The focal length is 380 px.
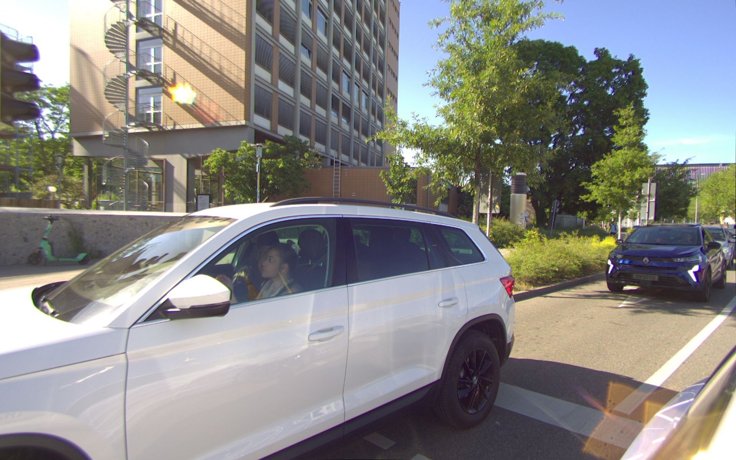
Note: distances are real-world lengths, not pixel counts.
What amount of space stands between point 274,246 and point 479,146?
7.28 metres

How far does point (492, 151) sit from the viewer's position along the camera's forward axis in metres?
8.25

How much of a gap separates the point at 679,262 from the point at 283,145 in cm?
2283

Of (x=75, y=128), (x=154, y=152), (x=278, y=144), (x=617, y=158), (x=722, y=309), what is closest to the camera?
(x=722, y=309)

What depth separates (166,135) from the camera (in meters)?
29.5

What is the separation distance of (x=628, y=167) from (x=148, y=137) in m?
31.7

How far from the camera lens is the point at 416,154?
9.65 metres

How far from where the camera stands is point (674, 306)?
7.13m

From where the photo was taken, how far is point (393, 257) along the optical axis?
3.17 meters

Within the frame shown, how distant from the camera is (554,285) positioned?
29.6 ft

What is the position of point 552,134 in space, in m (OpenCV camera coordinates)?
(17.51, -8.13, 35.17)

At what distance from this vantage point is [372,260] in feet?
10.6

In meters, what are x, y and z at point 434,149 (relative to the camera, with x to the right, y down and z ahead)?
(1.50, -1.54, 7.95)

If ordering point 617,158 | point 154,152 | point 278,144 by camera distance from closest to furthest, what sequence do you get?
point 617,158 → point 278,144 → point 154,152

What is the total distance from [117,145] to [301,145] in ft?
45.1

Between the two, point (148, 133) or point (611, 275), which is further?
point (148, 133)

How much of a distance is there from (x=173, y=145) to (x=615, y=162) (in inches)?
1132

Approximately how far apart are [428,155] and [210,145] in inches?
923

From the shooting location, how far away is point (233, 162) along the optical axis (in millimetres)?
24857

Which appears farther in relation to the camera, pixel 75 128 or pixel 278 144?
pixel 75 128

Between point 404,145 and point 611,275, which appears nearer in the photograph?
point 404,145

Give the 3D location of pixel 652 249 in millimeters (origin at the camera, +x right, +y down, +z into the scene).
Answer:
(6107, 480, 8034)

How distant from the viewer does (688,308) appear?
697 centimetres
